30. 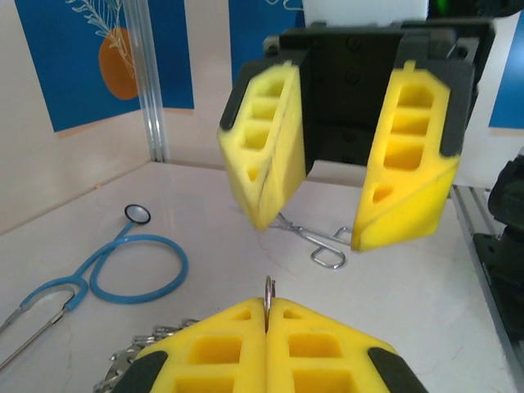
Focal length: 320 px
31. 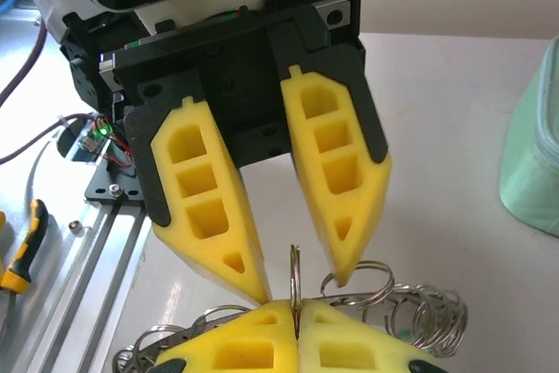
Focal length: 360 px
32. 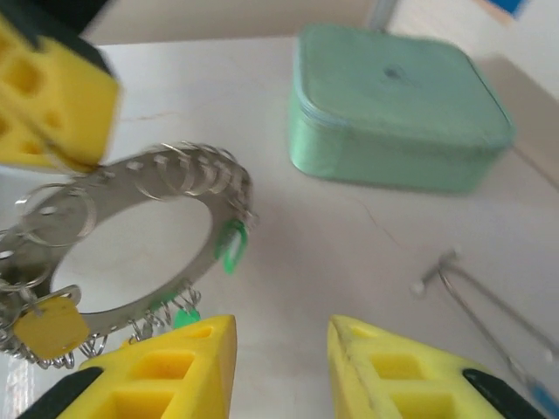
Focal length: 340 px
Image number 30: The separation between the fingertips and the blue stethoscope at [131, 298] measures 337 mm.
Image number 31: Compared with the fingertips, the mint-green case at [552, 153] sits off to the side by 215 mm to the right.
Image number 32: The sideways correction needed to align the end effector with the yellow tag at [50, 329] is 94 mm to the left.
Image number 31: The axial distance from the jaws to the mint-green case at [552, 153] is 216 mm.
